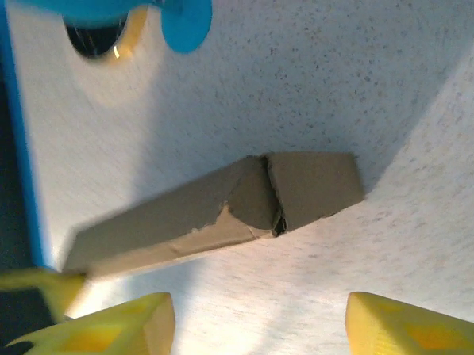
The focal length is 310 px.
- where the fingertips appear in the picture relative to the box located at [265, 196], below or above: below
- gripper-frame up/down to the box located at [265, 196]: up: 0.8 cm
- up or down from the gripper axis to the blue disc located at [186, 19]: up
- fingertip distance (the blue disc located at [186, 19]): 33.1 cm
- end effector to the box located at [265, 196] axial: 6.0 cm
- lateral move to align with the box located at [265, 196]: right: 0.3 cm
